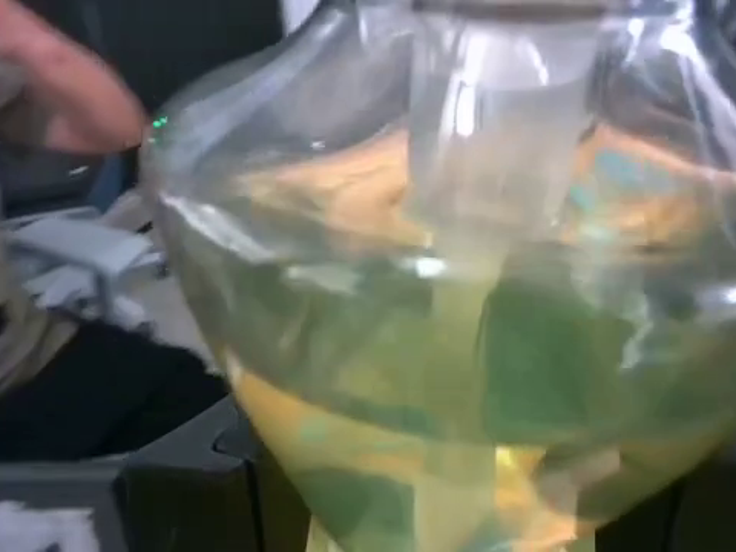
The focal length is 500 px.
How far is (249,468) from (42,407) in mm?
738

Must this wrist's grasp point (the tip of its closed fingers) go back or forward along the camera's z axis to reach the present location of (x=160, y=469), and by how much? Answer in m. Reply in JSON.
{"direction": "back", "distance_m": 0.056}

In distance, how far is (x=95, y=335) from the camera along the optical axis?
775mm

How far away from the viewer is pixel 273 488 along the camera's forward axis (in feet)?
0.225

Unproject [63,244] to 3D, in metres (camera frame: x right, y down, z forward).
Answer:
(-0.496, -0.052, 0.842)

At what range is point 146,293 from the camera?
80.68 inches

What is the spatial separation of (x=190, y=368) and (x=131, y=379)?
0.078 meters

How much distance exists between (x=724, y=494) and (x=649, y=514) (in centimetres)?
1.4

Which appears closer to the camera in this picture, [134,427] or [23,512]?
[23,512]

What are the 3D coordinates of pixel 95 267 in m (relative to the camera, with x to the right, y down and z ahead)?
(-0.428, -0.014, 0.811)

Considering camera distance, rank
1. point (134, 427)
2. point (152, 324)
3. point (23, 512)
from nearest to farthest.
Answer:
1. point (23, 512)
2. point (134, 427)
3. point (152, 324)

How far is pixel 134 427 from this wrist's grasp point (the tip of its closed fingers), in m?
0.641

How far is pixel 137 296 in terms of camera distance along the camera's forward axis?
2.034 metres

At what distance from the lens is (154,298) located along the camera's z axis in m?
2.018

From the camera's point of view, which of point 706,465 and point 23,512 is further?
point 706,465

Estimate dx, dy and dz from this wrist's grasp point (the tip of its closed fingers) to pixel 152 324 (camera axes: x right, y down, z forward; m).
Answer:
(-0.810, 0.160, 1.788)

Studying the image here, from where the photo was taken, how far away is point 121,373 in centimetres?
71.4

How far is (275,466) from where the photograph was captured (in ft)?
0.224

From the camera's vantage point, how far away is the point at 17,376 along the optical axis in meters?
0.694

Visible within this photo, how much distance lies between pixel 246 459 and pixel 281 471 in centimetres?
1.0

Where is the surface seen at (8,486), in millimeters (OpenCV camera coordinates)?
(-25, 14, 35)

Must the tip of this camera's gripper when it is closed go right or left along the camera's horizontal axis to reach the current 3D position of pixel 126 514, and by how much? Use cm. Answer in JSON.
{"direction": "left", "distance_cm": 3.4}

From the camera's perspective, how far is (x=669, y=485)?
2.39 inches

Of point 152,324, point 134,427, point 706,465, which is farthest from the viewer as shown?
point 152,324

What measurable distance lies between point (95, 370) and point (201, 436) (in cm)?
75.3
